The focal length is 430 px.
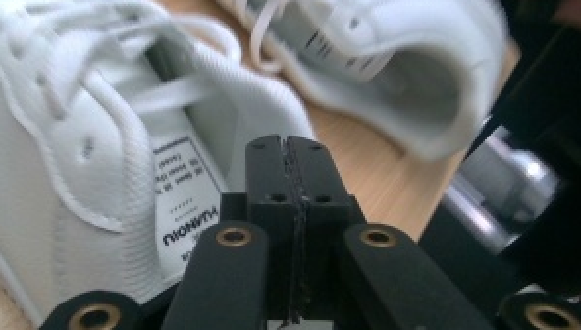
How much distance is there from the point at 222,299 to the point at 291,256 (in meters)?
0.03

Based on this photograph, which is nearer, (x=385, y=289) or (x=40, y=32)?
(x=385, y=289)

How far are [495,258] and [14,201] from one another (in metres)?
0.36

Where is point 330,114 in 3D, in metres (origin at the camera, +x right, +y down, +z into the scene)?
(0.026, -0.033, 0.288)

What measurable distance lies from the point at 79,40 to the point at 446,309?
12.3 centimetres

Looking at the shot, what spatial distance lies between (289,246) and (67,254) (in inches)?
2.42

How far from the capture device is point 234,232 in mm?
79

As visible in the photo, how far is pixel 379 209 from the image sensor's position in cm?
26.6

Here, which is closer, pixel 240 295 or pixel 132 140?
pixel 240 295

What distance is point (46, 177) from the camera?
11.9 cm

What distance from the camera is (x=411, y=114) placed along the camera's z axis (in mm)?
304

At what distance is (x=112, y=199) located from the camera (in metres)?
0.10

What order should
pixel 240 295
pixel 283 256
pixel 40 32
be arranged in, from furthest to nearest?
pixel 40 32, pixel 283 256, pixel 240 295

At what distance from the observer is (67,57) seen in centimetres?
11.4

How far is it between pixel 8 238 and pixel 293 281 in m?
0.10

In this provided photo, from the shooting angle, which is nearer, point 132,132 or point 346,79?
point 132,132

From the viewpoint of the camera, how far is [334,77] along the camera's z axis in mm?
273

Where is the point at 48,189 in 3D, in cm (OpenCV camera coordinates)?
(-7.1, 0.7, 11.9)

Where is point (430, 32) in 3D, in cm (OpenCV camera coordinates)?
(7.5, -7.1, 23.9)

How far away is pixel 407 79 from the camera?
1.040 feet

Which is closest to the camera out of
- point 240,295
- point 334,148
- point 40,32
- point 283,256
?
point 240,295

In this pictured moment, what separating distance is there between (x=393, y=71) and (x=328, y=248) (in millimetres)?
249

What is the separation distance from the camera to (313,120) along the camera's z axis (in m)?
0.28
